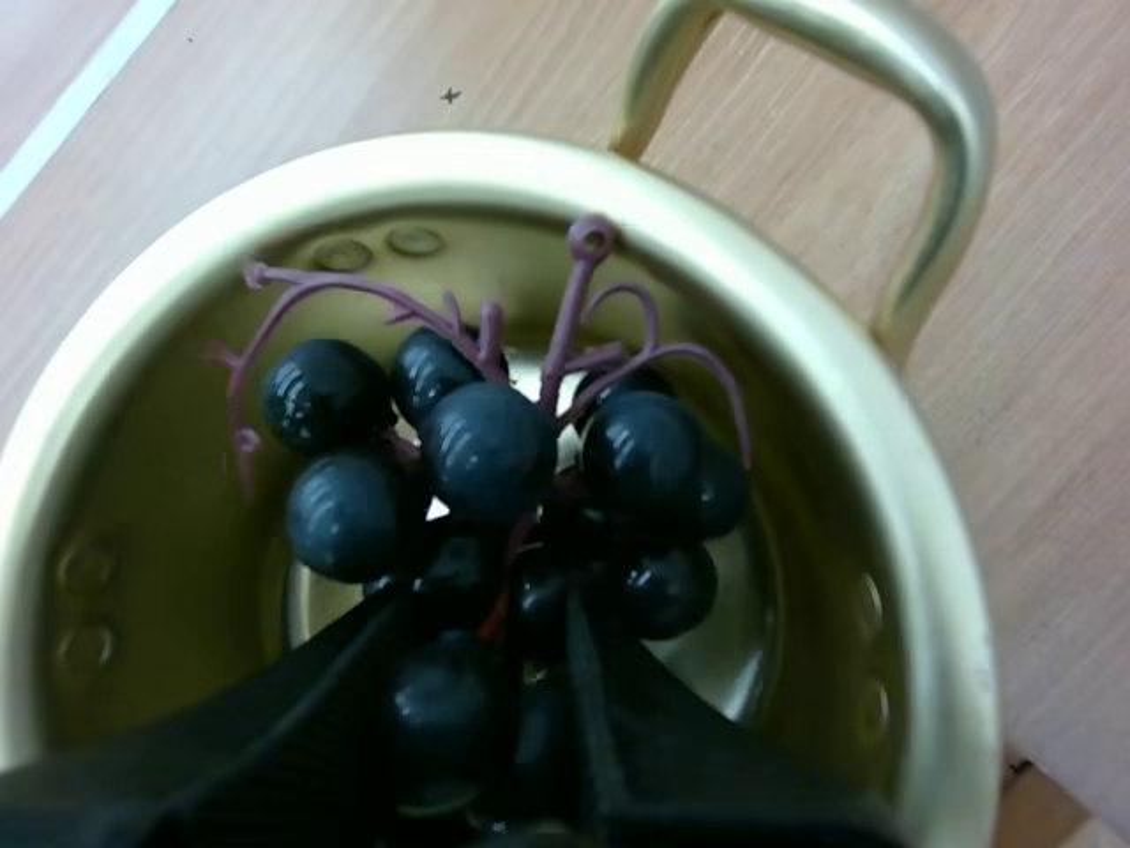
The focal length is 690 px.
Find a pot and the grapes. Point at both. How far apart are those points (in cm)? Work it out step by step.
Pot: pixel (885, 583), depth ≈ 8.7 cm
Grapes: pixel (495, 514), depth ≈ 10.0 cm
Difference across the image ≈ 5.2 cm
Depth difference = 10.0 - 8.7 = 1.3 cm
Straight-line distance = √(difference across the image² + depth difference²) = √(5.2² + 1.3²) = 5.4 cm
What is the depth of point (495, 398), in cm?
9.9
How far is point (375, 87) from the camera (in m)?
0.187
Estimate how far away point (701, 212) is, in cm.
9.2
